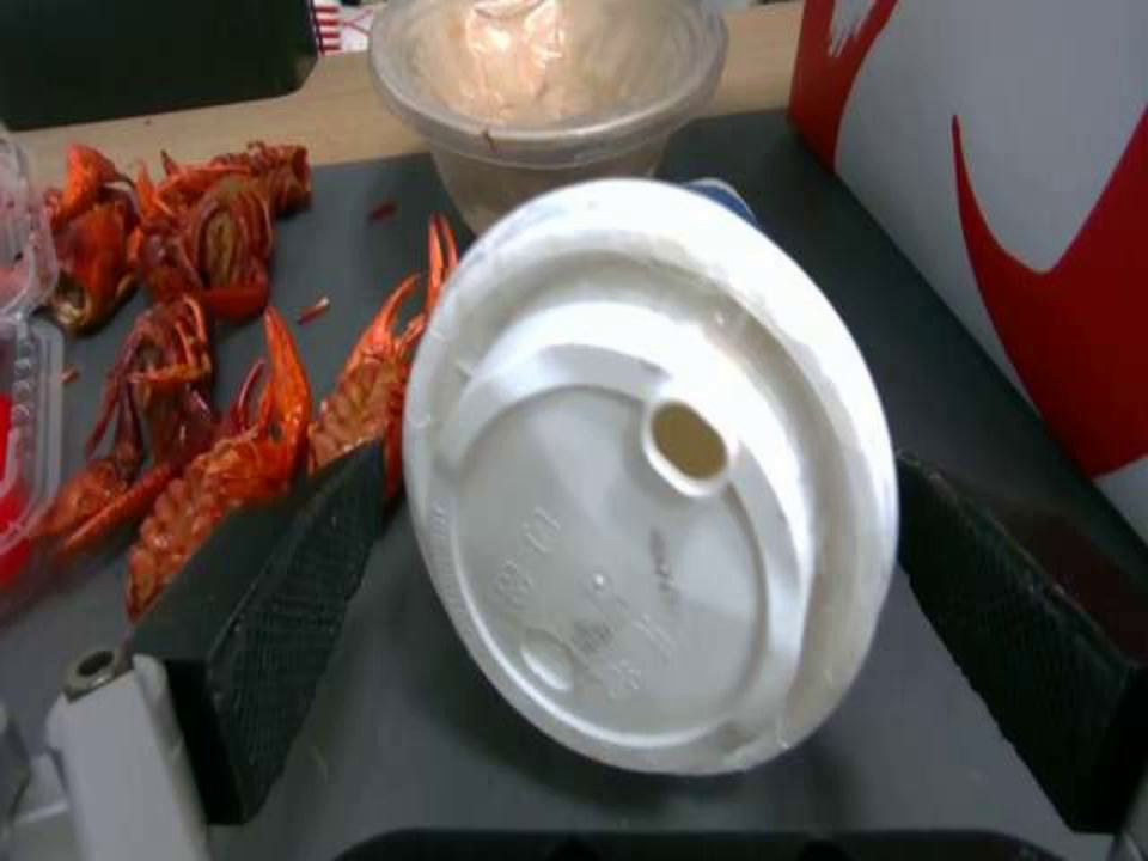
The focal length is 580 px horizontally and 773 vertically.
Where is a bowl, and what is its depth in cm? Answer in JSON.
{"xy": [532, 97], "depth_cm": 32.7}
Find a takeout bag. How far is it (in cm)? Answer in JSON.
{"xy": [982, 123], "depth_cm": 18.2}
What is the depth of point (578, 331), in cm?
8.2
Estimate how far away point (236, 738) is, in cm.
7.1
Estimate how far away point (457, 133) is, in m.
0.191
